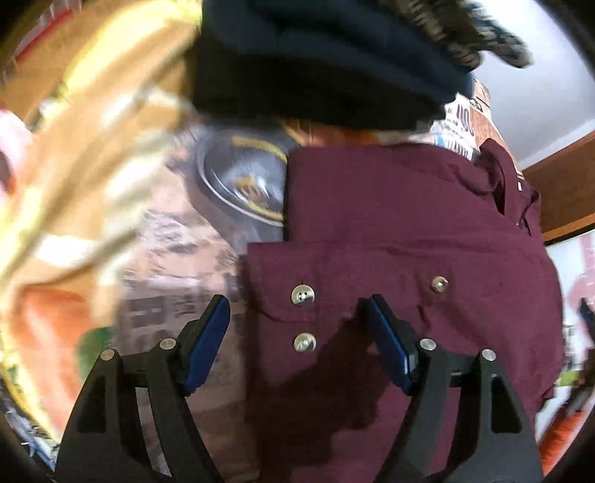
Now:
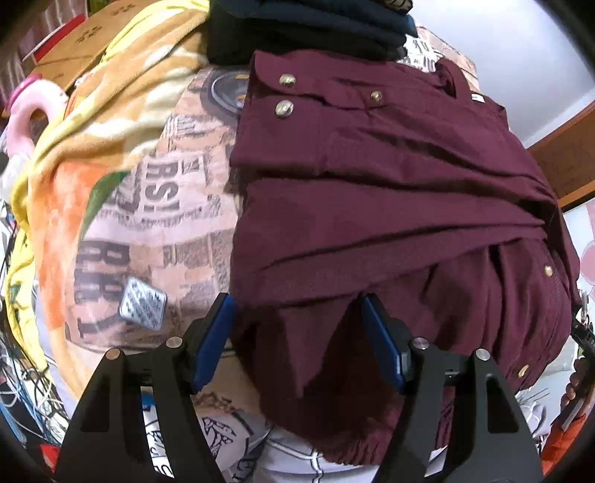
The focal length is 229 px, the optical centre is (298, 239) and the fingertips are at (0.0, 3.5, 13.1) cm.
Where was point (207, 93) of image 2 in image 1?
[194, 172]
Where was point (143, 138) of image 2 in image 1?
[113, 254]
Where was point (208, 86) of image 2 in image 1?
[194, 160]
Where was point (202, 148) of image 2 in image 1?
[193, 274]
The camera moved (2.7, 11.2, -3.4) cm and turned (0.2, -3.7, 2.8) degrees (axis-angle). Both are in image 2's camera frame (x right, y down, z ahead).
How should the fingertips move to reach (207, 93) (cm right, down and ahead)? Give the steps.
Match in image 1: (194, 172)
Lens distortion: too large to triangulate
Depth ≈ 19.7 cm
Right of the camera ≈ -9.9 cm
Down from the camera ≈ -16.0 cm
Offset = (right, down, depth) - fingertips = (-9.9, -16.0, 19.7) - (0.0, 3.5, 13.1) = (-9.9, -19.5, 6.6) cm
Between the fingers? no
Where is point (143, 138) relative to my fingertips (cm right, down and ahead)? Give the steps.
Match in image 1: (113, 254)
Lens distortion: too large to triangulate
Depth ≈ 16.2 cm
Right of the camera ≈ -14.5 cm
Down from the camera ≈ -9.5 cm
Offset = (right, down, depth) - fingertips = (-14.5, -9.5, 16.2) - (0.0, 3.5, 13.1) = (-14.5, -13.0, 3.1) cm
Between the fingers? no
